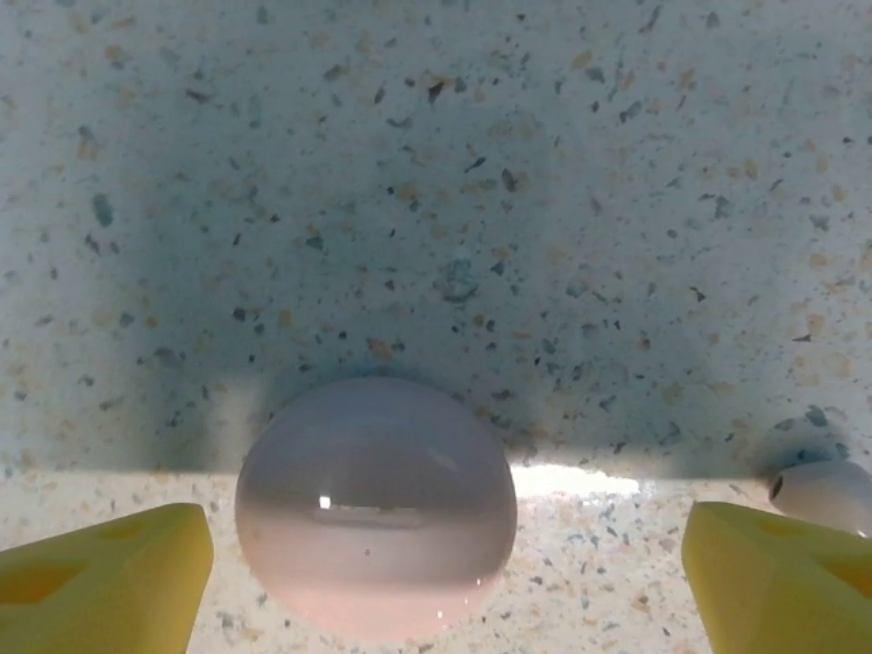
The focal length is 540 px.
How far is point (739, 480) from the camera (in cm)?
10.4
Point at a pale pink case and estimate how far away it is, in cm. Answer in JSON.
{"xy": [375, 504], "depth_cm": 8.5}
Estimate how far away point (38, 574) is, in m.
0.072
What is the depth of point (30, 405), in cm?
10.4
